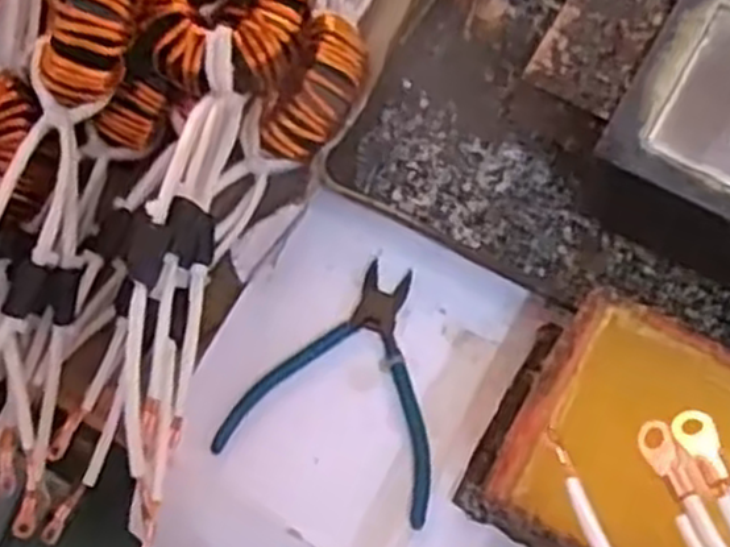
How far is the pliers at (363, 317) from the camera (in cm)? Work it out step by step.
Edge pixels: (411, 272), (411, 529)
Actual size parallel to the image plane ≈ 14.7 cm
Size in pixels = 529 - 272 = 257 px
Focal length ≈ 1000 px
Depth = focal length * actual size / size in pixels = 1000 * 14.7 / 257 = 57.2 cm
